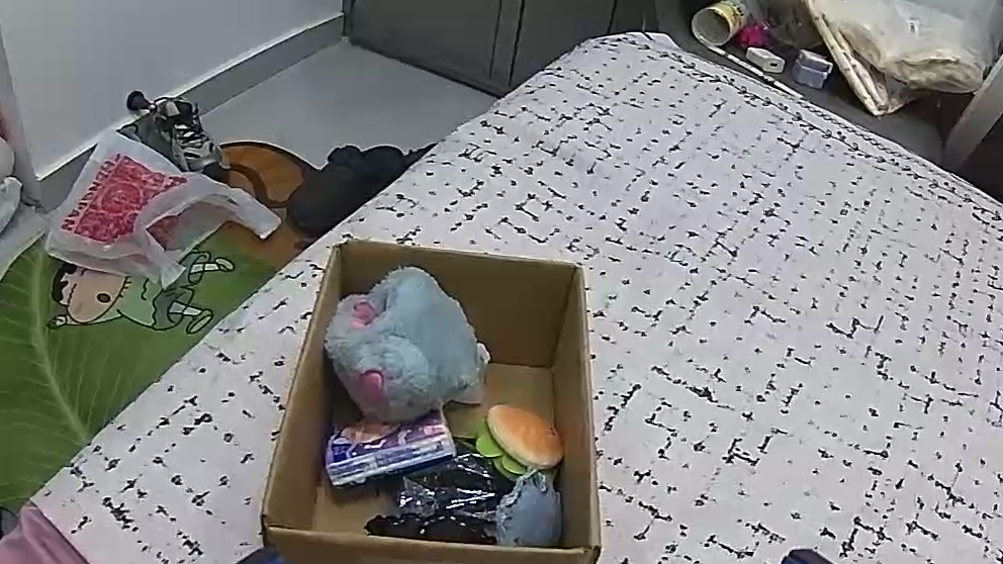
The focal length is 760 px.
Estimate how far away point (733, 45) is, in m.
1.00
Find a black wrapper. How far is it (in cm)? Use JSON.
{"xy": [445, 502], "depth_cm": 39.5}
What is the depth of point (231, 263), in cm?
112.3
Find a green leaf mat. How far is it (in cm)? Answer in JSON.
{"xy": [71, 361], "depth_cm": 96.0}
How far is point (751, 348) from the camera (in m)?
0.54
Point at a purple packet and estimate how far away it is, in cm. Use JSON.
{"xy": [389, 447], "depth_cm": 40.0}
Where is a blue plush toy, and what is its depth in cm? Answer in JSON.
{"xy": [404, 343], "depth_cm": 38.3}
